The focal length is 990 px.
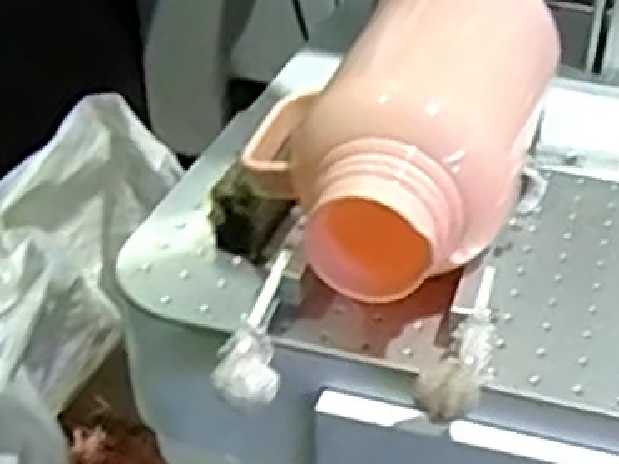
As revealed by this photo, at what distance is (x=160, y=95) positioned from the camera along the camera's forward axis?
1551mm

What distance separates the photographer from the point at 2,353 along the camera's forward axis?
0.842 meters

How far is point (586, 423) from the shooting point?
0.530 metres

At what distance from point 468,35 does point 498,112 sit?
0.051 m

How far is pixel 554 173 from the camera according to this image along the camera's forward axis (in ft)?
2.332

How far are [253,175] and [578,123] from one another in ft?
0.981

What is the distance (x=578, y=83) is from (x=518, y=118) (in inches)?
9.18

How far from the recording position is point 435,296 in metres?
0.582

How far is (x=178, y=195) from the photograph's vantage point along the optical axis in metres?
0.690

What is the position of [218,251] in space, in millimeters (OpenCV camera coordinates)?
(-54, 13, 633)

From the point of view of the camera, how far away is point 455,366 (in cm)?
52.0

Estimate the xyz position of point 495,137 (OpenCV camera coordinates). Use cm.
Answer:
(10.8, -5.5, 56.6)

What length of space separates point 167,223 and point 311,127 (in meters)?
0.150

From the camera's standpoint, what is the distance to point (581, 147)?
0.736 meters

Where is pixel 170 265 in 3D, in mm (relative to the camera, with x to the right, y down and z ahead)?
(-82, 21, 622)

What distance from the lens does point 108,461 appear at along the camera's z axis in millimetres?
1204
